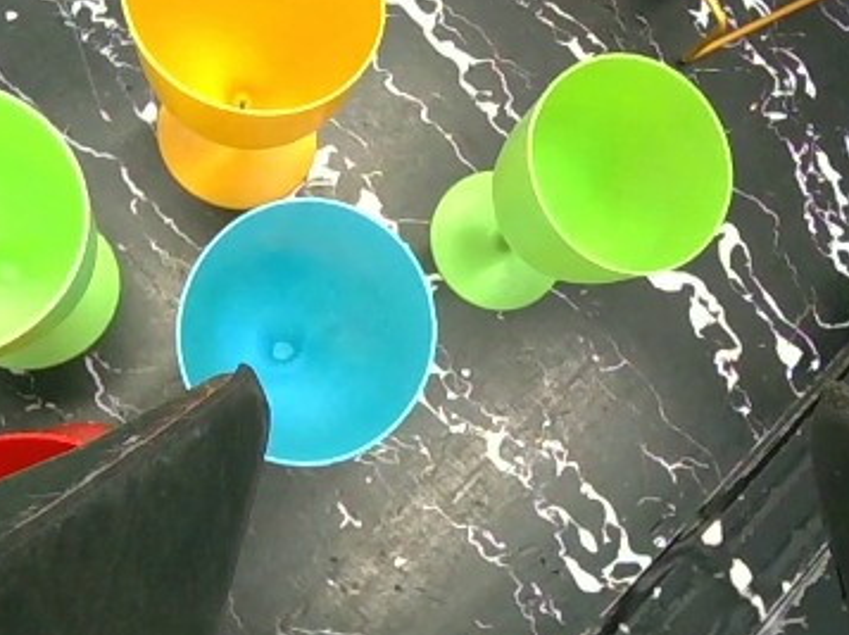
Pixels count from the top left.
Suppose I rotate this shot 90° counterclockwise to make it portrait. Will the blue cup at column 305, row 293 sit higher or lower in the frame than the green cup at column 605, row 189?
lower
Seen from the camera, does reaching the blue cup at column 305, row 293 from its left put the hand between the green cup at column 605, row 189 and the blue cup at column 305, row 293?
no
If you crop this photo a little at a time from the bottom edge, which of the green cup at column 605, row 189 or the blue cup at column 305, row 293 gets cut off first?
the blue cup
